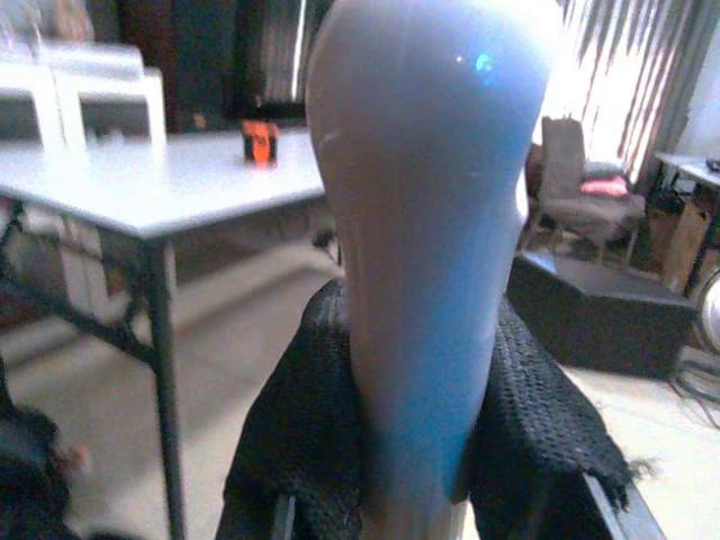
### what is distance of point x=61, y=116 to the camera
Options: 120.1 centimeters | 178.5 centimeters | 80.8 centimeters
120.1 centimeters

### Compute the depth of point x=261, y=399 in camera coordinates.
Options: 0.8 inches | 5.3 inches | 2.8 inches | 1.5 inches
2.8 inches

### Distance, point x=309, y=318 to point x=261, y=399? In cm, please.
1.5 centimeters

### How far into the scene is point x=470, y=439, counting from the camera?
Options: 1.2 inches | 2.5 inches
2.5 inches

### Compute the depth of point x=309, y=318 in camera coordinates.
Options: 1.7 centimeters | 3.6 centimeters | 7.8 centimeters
7.8 centimeters

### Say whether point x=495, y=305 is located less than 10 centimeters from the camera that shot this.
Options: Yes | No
Yes

